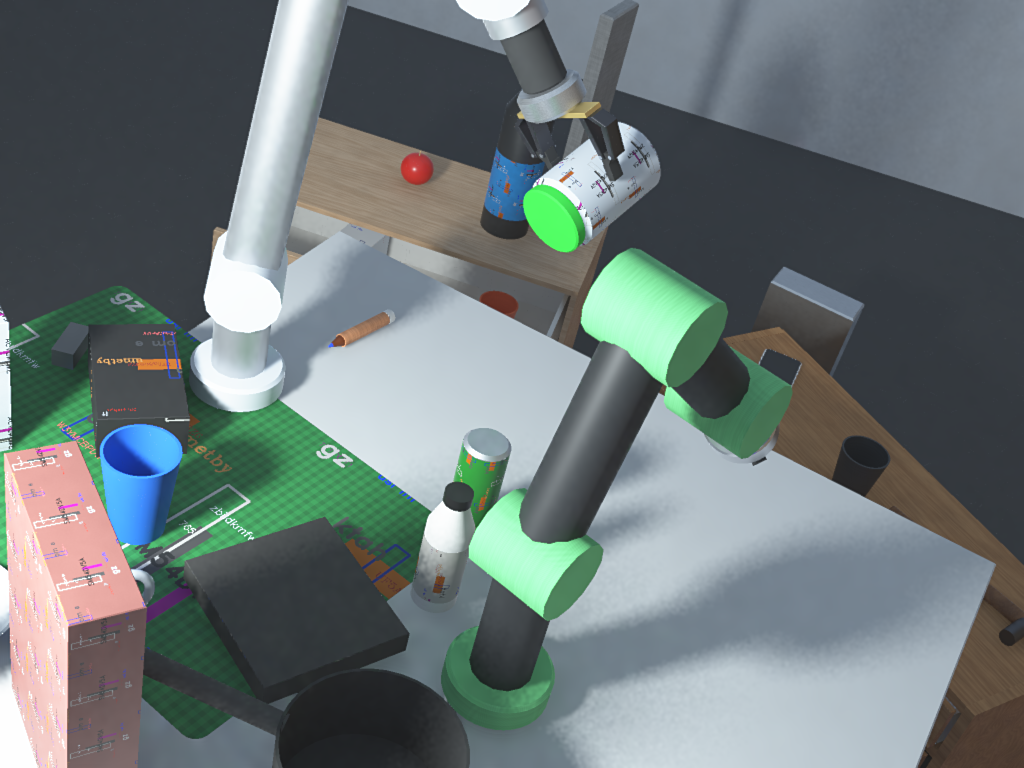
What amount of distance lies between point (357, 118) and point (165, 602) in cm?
284.8

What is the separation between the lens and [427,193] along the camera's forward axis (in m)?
2.511

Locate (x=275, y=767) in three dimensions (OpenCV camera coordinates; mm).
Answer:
(-201, 326, 1163)

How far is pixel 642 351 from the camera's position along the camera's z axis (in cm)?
113.8

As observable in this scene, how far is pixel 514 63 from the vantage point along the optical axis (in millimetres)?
1422

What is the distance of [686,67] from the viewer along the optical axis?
14.596 feet

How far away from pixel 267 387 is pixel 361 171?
3.236ft

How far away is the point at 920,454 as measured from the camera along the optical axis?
10.938 ft

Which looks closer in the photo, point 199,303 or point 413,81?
point 199,303

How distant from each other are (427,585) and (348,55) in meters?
3.210

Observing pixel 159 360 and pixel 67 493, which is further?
pixel 159 360

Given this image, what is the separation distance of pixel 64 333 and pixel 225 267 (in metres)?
0.257

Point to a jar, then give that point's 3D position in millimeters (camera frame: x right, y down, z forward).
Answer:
[589,192], at (82, -203, 1455)

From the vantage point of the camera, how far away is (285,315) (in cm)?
178.8

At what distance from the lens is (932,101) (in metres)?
4.304

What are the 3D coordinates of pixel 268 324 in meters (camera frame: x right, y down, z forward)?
(-0.276, -0.067, 1.552)

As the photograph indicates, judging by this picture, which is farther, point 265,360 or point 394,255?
point 394,255

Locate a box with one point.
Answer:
(294,608)

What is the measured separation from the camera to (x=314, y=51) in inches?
53.61
